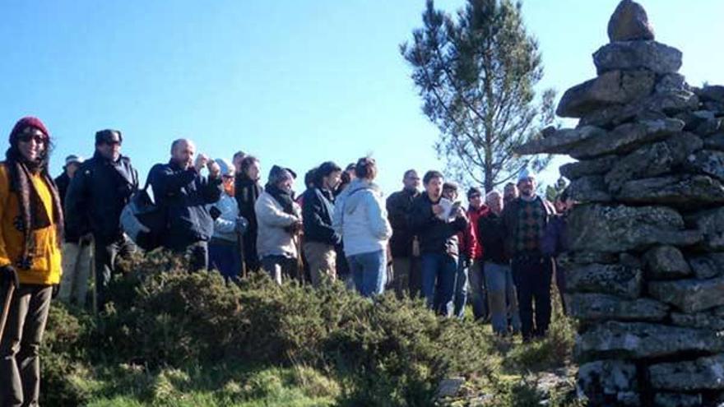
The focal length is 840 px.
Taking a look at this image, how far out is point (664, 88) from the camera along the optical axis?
659 cm

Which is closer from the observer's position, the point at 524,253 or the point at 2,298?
the point at 2,298

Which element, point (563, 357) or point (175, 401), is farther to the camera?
point (563, 357)

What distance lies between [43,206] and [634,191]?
14.7ft

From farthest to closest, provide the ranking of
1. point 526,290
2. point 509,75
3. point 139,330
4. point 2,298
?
point 509,75, point 526,290, point 139,330, point 2,298

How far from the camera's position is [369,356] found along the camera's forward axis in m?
7.58

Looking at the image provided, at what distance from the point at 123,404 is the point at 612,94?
4.59m

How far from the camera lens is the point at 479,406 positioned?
20.9ft

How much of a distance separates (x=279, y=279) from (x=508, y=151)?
16024mm

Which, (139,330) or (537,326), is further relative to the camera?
(537,326)

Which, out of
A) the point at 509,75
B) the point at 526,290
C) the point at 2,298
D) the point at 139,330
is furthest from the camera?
the point at 509,75

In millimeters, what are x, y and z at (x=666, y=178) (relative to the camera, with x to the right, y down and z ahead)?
(2286, -191, 6293)

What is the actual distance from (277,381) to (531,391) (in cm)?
221

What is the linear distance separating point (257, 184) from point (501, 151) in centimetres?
1542

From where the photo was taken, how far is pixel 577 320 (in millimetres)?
6980

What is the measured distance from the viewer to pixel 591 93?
672cm

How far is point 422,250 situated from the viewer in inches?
396

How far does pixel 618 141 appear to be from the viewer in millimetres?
6449

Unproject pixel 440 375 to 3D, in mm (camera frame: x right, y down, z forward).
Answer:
(683, 1495, 7297)

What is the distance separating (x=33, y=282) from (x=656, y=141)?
4.81 metres

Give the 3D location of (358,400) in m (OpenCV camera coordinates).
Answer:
(-0.03, 1.48, 6.30)

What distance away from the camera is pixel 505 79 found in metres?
25.1

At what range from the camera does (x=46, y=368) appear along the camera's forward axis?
7047 millimetres
